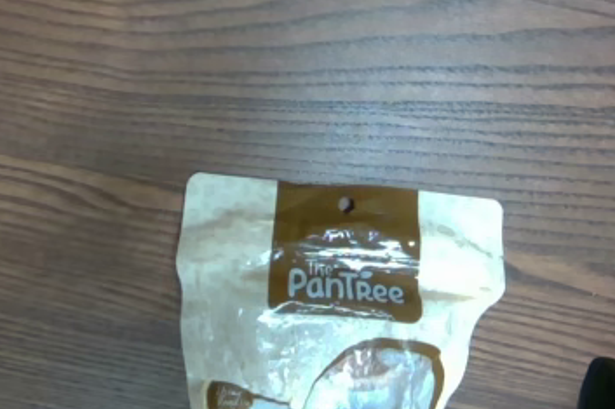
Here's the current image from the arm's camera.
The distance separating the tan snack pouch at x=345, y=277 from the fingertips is 16.9 cm.
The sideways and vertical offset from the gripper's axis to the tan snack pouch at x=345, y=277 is 3.4 cm right and 7.8 cm down.
